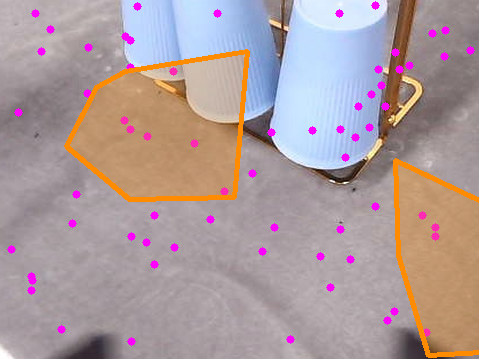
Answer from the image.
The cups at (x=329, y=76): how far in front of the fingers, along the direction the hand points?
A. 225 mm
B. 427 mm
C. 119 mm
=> A.
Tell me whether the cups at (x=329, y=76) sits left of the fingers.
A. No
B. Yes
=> A.
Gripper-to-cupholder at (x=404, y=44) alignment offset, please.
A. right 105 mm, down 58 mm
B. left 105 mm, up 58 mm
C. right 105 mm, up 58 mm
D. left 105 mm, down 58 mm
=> C.
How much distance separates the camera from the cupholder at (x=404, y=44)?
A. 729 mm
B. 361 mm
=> B.
